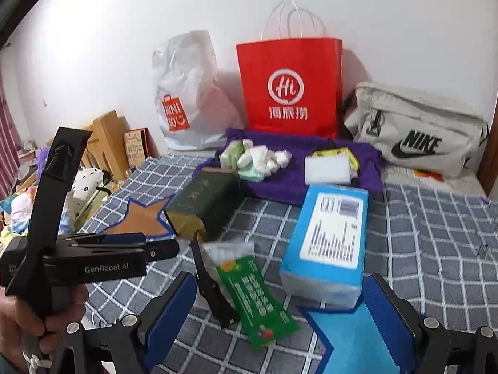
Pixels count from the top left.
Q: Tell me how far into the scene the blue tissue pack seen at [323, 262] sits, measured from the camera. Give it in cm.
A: 23.3 cm
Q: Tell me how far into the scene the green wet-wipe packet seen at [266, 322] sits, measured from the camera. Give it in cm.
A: 23.3 cm
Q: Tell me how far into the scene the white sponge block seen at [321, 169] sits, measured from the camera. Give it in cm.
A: 38.6 cm
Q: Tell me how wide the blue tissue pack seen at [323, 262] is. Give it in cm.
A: 8.7 cm
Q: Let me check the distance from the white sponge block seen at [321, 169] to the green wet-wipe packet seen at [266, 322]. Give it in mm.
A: 267 mm
